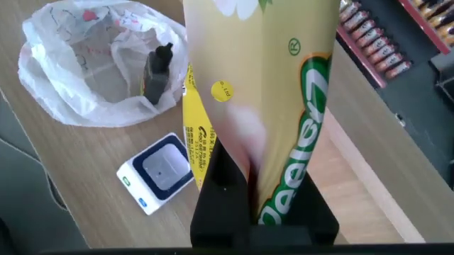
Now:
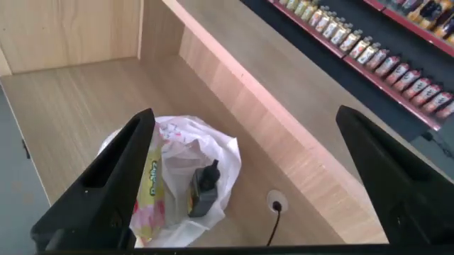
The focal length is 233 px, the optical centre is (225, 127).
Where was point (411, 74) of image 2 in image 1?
[374, 31]
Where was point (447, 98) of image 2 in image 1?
[398, 58]
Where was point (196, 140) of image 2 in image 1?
[153, 29]
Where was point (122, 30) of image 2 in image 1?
out of view
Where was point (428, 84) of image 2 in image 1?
[386, 43]
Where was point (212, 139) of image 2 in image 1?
[168, 27]
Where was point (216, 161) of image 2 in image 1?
[170, 44]
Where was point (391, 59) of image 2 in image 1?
[360, 14]
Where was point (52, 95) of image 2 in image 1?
out of view
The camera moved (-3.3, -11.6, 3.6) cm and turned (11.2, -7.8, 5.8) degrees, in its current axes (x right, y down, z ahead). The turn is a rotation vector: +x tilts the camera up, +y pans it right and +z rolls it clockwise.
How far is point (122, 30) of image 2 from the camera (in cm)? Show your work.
In image 1: out of view, so can't triangulate
Depth: about 60.5 cm
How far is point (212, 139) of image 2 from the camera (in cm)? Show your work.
In image 1: (168, 27)
Lens distortion: small
With the camera's turn undone = (168, 27) rotated by (-11.2, 7.8, -5.8) degrees = (196, 83)
Shift in y = 83 - 139 = -56 px
Pixels from centre = 83 - 127 = -44 px
Depth = (focal length * move down - pixels from centre * move ahead) / shift = (233 * (-11.6) - (-44) * 3.6) / (-56) = (-2702.8 - (-158.4)) / (-56) = -2544.4 / (-56) = 45.4 cm
